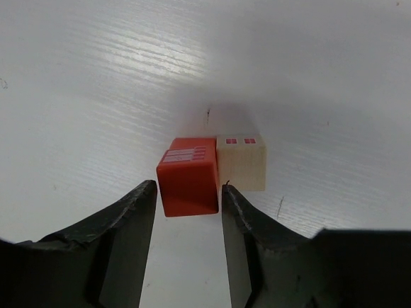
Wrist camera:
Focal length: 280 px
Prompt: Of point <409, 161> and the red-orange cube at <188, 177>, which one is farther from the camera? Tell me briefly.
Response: Point <409, 161> is the farther one.

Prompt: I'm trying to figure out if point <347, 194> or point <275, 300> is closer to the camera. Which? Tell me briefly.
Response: Going with point <275, 300>.

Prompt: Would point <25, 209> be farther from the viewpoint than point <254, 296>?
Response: yes

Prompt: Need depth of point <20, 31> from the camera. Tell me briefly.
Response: About 17.7 cm from the camera.

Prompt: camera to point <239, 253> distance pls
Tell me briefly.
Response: Roughly 8.2 cm from the viewpoint.

